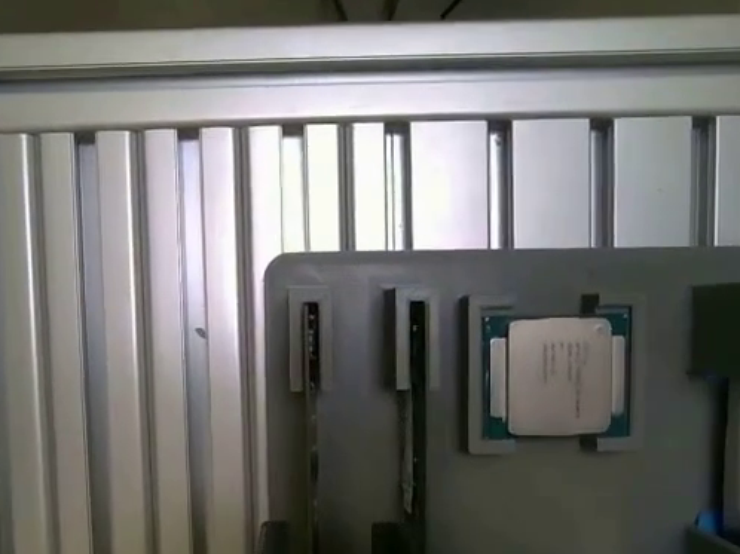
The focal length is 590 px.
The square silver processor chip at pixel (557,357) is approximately 3.8cm in width.
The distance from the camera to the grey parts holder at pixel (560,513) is 22.4cm.
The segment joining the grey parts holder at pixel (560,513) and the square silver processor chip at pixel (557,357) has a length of 6.3cm.
